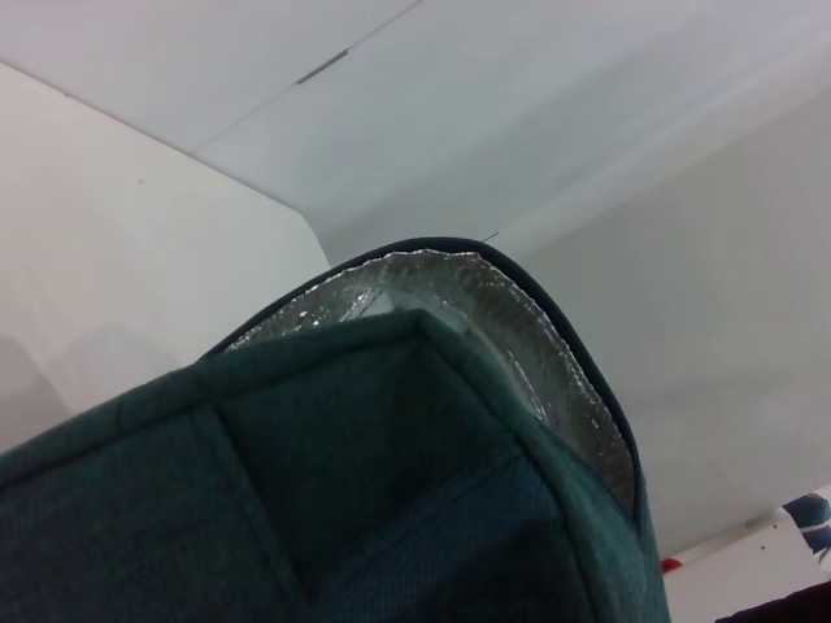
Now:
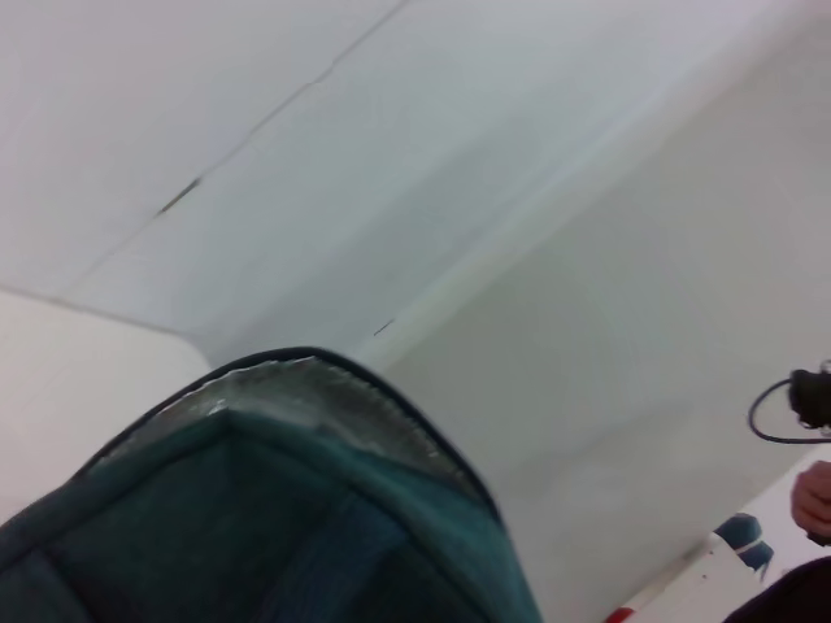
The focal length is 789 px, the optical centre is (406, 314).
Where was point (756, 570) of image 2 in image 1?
[815, 552]
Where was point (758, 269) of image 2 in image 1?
out of view
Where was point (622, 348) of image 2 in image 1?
[730, 304]
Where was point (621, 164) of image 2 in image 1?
[775, 108]
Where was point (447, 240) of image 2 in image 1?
[574, 160]
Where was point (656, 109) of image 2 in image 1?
[829, 55]
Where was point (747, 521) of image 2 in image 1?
[818, 502]
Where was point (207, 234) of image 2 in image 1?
[342, 112]
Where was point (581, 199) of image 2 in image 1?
[722, 139]
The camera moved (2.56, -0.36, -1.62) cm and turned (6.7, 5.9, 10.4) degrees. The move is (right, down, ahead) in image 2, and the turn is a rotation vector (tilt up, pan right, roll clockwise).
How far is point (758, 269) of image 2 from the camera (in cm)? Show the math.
Match in image 1: out of view, so can't triangulate
Depth ≈ 145.6 cm
